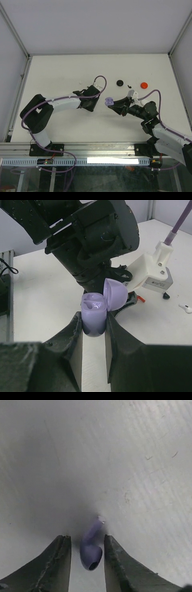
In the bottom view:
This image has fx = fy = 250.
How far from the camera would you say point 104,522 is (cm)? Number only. 14.7
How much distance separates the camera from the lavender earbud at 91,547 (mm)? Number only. 148
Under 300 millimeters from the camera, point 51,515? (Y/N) Y
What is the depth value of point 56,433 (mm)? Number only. 130
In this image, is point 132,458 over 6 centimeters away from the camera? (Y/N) Y
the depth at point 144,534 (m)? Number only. 0.150
